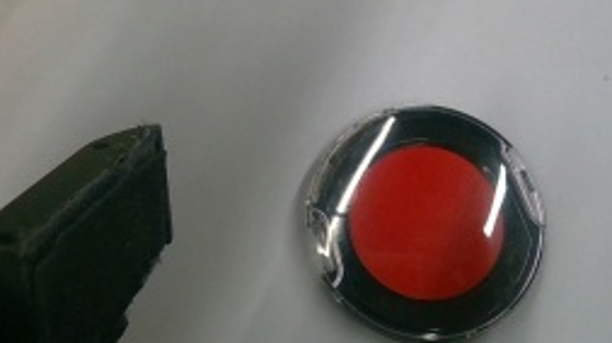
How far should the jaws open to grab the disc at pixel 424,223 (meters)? 0.063m
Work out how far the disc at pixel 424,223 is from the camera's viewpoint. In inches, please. 5.5in
